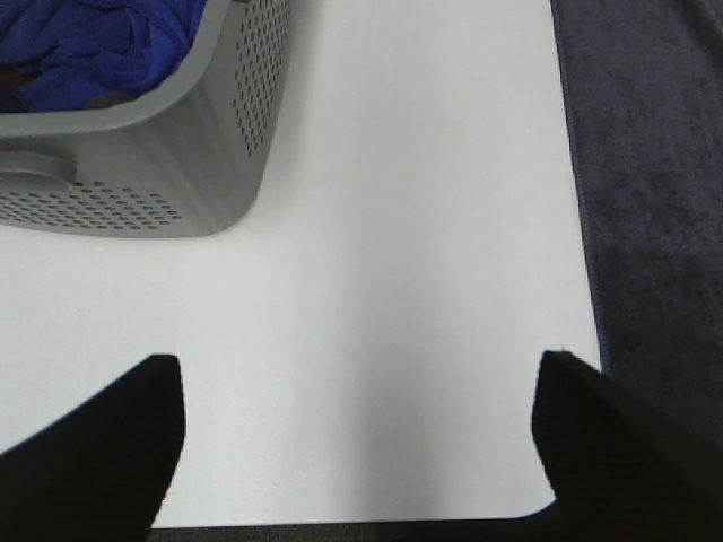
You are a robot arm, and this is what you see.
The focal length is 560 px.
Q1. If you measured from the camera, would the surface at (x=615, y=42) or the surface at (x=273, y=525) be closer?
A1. The surface at (x=273, y=525).

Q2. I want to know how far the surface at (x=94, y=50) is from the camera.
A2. About 35.9 centimetres.

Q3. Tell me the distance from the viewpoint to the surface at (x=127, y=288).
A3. About 38.1 centimetres.

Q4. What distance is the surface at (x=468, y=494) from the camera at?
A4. About 35.3 centimetres.

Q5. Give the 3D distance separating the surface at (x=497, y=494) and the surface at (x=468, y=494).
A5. About 1.9 centimetres.

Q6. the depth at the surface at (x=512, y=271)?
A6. About 39.6 centimetres.

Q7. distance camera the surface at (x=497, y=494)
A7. About 35.4 centimetres.

